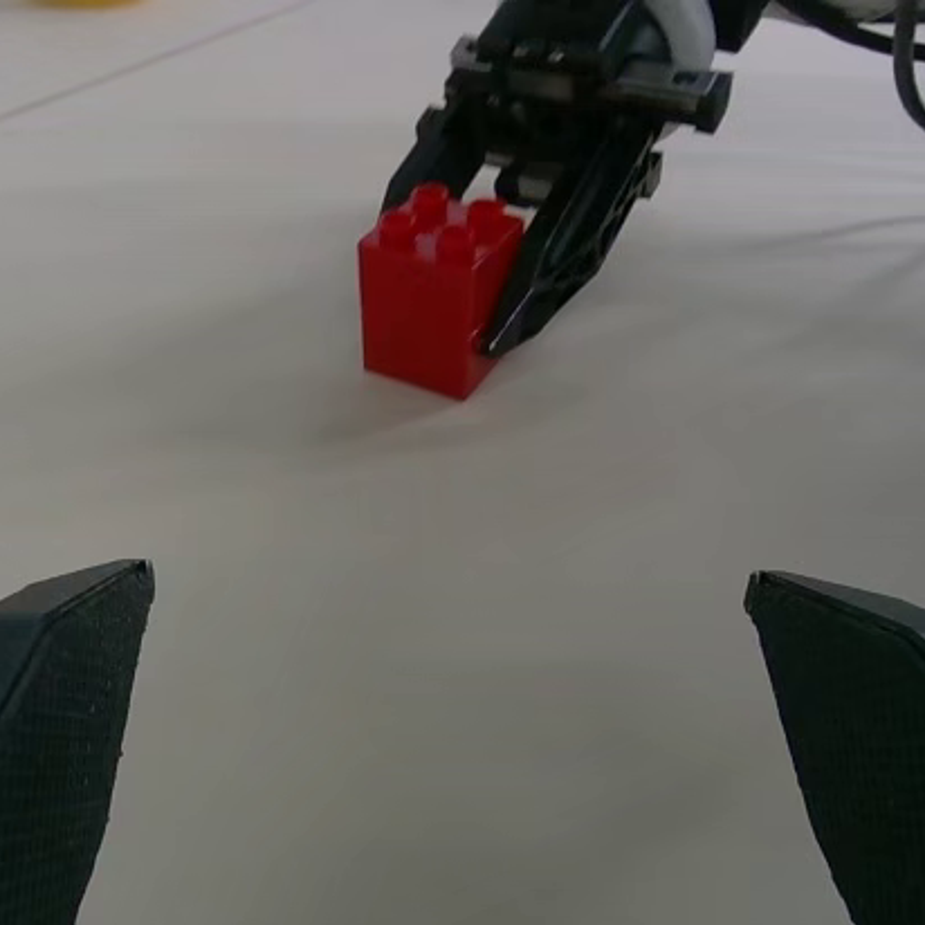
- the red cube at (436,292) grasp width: 3.7 cm
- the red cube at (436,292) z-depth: 22.6 cm
